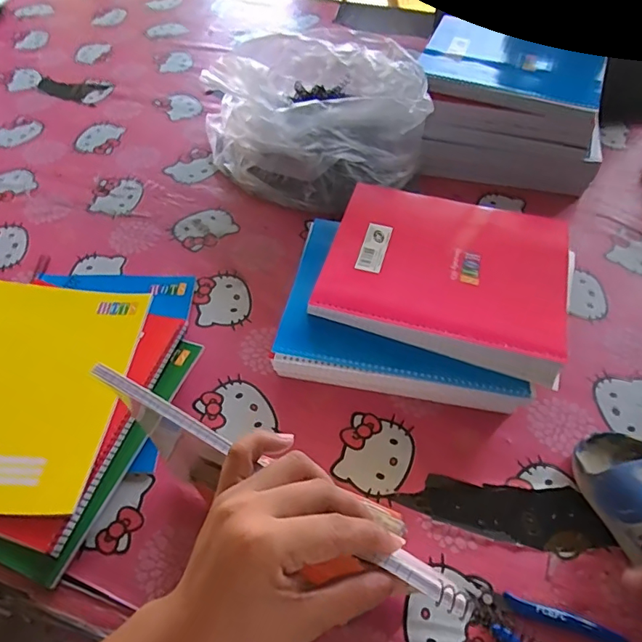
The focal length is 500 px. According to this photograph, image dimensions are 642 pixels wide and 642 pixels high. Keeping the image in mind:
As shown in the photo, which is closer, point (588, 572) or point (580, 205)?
point (588, 572)

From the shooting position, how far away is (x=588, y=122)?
657mm

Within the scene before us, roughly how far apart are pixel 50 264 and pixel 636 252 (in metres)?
0.771

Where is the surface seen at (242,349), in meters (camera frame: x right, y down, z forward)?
(-0.090, 0.033, 0.571)

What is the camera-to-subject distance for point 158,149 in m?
0.785

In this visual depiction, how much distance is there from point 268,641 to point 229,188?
0.631m

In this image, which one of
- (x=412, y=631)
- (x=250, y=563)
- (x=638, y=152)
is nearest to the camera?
(x=250, y=563)

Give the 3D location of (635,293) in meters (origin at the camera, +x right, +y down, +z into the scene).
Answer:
(0.389, -0.034, 0.617)

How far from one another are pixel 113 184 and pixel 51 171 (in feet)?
0.359

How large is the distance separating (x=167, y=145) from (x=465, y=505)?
0.674 meters

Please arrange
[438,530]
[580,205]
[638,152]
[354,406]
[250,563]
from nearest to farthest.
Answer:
[250,563] → [438,530] → [354,406] → [580,205] → [638,152]

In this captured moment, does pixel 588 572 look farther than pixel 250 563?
Yes

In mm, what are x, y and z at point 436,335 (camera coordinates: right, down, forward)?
(113, 14, 487)

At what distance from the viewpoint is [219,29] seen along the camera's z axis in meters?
1.022

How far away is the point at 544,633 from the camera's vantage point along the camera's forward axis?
15.86 inches

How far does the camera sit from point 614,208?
71.2cm

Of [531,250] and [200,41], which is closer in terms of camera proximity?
[531,250]

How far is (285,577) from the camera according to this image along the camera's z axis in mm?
222

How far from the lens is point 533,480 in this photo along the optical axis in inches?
18.88

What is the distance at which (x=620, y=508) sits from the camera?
1.410 feet

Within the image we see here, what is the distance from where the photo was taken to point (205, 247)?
26.29 inches

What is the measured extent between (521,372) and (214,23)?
970mm

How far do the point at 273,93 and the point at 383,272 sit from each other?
309mm
